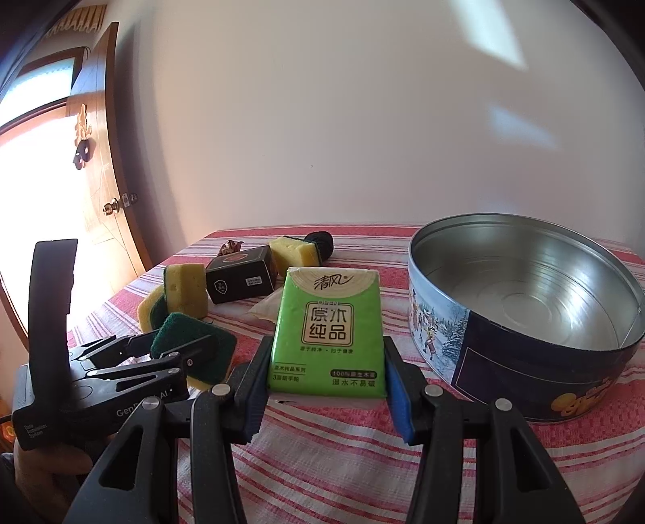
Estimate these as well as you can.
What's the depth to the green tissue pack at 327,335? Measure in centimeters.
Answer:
10.4 centimeters
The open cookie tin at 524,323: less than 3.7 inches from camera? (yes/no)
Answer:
no
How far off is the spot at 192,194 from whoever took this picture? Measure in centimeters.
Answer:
67.6 centimeters
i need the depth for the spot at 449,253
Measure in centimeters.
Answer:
24.0 centimeters
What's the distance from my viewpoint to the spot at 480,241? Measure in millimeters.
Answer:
237 millimeters
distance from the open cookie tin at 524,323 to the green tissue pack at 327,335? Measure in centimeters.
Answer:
21.4 centimeters
